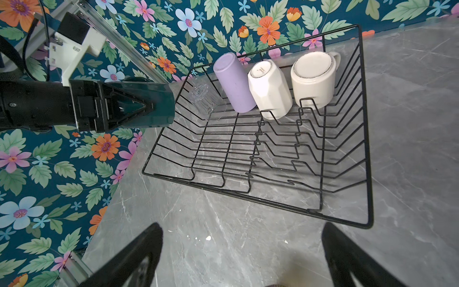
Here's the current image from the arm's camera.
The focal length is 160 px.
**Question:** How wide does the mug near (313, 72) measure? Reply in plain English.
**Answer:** 3.3 inches

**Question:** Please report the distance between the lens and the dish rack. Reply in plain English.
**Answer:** The camera is 13.6 inches from the dish rack.

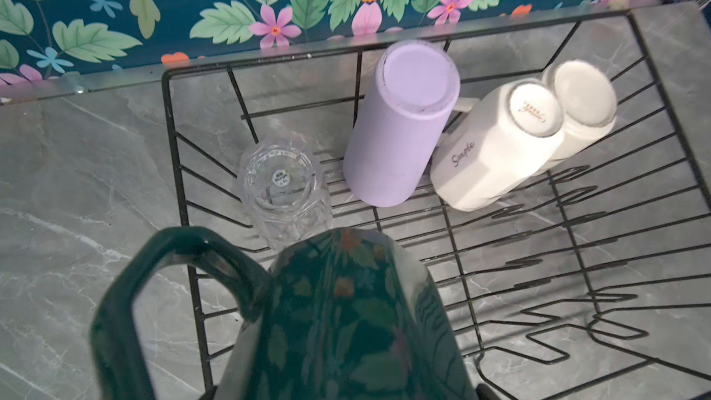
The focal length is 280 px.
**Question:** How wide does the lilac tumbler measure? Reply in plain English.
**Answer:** 2.5 inches

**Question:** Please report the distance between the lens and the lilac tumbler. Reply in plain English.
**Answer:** The camera is 7.5 inches from the lilac tumbler.

